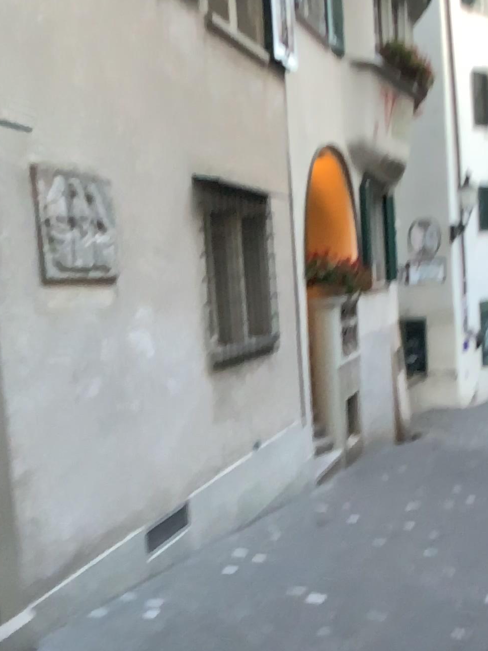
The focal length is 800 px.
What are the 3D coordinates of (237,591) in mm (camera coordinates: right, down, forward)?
(-42, 1648, 4870)

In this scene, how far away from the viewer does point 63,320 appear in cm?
435

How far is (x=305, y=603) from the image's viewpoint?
4683 mm

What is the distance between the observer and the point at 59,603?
4.30 m

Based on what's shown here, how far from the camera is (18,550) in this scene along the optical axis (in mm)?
3912

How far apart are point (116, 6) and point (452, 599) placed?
417 centimetres

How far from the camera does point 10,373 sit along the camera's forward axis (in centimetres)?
389

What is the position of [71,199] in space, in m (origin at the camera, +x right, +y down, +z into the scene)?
(-0.96, -0.70, 4.48)

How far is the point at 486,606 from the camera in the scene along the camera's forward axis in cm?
460

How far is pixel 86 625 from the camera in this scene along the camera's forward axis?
13.8ft

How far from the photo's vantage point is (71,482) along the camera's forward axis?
173 inches

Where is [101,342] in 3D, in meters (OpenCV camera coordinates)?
(-0.84, 0.10, 4.71)

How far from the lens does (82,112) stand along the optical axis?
4611 millimetres
